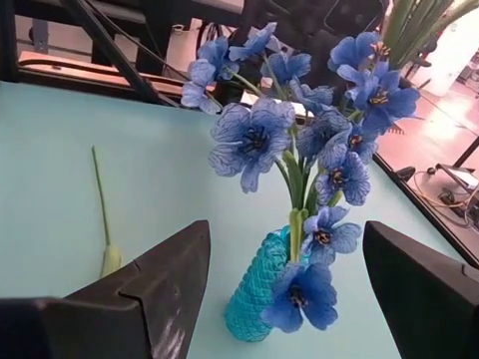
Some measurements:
**Does reaching the blue vase seen at [250, 299] mean moving the hand left or right?
(A) right (B) left**
B

**Should the gripper go up or down in the onboard camera view so it's aimed squarely at the blue vase seen at [250, 299]?
(A) up (B) down**
B

